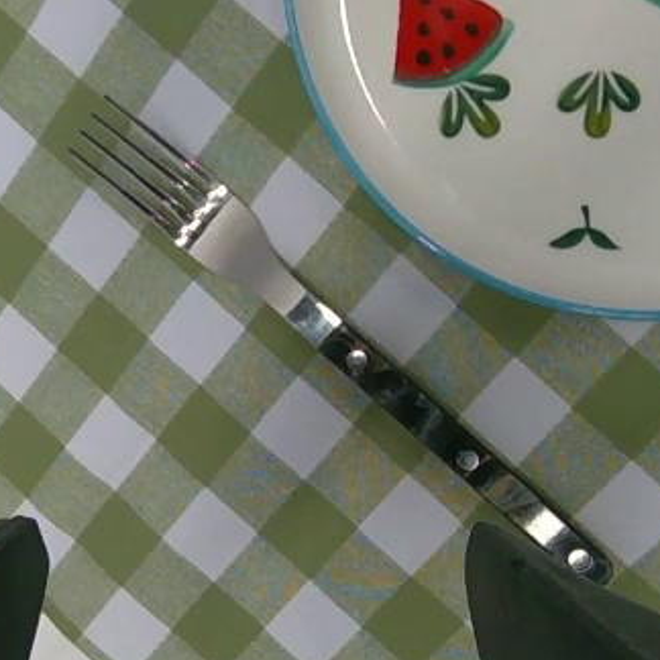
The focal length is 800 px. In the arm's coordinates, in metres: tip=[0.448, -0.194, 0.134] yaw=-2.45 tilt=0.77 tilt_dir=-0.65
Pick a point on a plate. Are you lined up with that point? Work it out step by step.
Plate: at (654, 133)
Going straight down, the gripper lands at: (341, 443)
Gap right in the picture ≈ 0.088 m
Gap up in the picture ≈ 0.093 m
Picture right, in the arm's axes = (cos(yaw), sin(yaw)) = (cos(-2.45), sin(-2.45)) = (-0.770, -0.638)
Picture up, in the arm's axes = (-sin(yaw), cos(yaw)) = (0.638, -0.770)
Move = gap right × picture right + gap up × picture up = 0.088 × (-0.770, -0.638) + 0.093 × (0.638, -0.770) = (-0.008, -0.128) m
New position = tip + move = (0.448, -0.194) + (-0.008, -0.128) = (0.440, -0.322) m
Length of the move = √((-0.008)² + (-0.128)²) = 0.128 m
Lined up (within 0.02 m)? 0.128 ≥ 0.02, so no
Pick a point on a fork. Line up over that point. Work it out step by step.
Fork: at (151, 174)
Going straight down, the gripper lands at: (341, 443)
Gap right in the picture ≈ -0.064 m
Gap up in the picture ≈ 0.087 m
Picture right, in the arm's axes = (cos(yaw), sin(yaw)) = (cos(-2.45), sin(-2.45)) = (-0.770, -0.638)
Picture up, in the arm's axes = (-sin(yaw), cos(yaw)) = (0.638, -0.770)
Move = gap right × picture right + gap up × picture up = -0.064 × (-0.770, -0.638) + 0.087 × (0.638, -0.770) = (0.105, -0.026) m
New position = tip + move = (0.448, -0.194) + (0.105, -0.026) = (0.553, -0.220) m
Length of the move = √(0.105² + (-0.026)²) = 0.108 m
Lined up before moving (within 0.02 m)? 0.108 ≥ 0.02, so no
